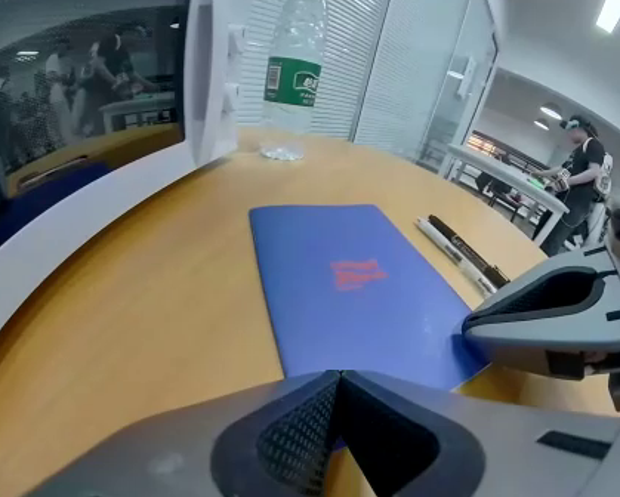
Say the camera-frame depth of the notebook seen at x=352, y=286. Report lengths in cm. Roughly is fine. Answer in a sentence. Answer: I'd say 16 centimeters.
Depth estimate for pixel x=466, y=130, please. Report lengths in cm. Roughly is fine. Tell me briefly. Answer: Maybe 271 centimeters.
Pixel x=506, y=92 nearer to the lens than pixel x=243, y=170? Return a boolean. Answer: False
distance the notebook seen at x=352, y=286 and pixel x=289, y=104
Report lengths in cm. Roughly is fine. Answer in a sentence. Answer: They're about 30 centimeters apart.
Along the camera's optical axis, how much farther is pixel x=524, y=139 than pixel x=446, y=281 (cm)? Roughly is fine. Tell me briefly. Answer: About 245 centimeters.
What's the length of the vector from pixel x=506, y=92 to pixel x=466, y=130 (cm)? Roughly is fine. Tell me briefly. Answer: Estimated: 122 centimeters.
